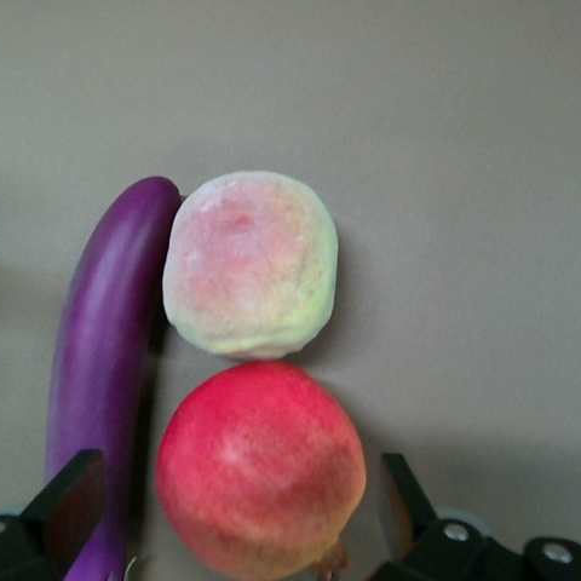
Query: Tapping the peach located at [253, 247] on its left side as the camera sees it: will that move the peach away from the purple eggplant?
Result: Yes
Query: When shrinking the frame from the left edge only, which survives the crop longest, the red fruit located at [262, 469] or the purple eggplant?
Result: The red fruit
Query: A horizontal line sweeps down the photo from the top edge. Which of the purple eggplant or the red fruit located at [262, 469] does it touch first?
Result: The purple eggplant
